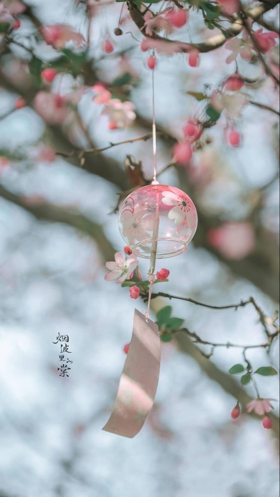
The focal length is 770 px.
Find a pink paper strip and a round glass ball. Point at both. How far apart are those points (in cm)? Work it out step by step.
Pink paper strip: pixel (137, 379), depth ≈ 69.0 cm
Round glass ball: pixel (157, 221), depth ≈ 75.5 cm
Gap in the image plane ≈ 14.5 cm
Depth gap = 75.5 - 69.0 = 6.5 cm
Total distance = sqrt(gap in the image plane^2 + depth gap^2) = sqrt(14.5^2 + 6.5^2) = 15.9 cm
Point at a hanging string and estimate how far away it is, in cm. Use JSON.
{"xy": [157, 207], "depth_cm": 76.0}
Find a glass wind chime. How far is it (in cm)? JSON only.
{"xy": [153, 241], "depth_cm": 75.6}
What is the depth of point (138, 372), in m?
0.692
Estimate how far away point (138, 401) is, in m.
0.685
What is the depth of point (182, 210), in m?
0.764
